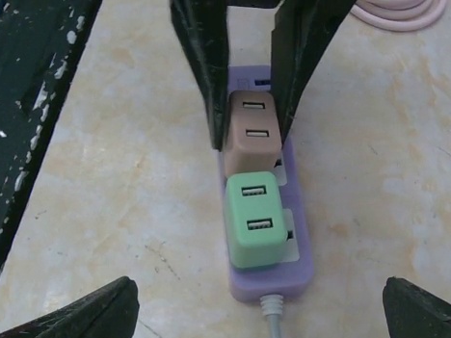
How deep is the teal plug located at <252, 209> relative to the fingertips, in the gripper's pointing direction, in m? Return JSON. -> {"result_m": 0.059}
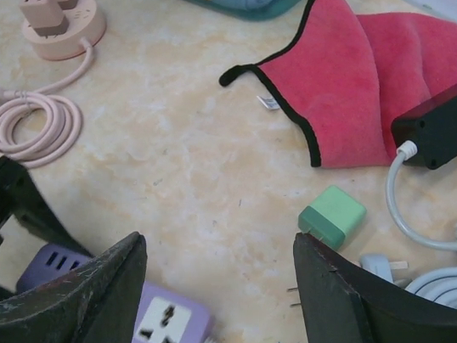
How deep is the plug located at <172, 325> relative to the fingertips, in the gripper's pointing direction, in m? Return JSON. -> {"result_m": 0.020}
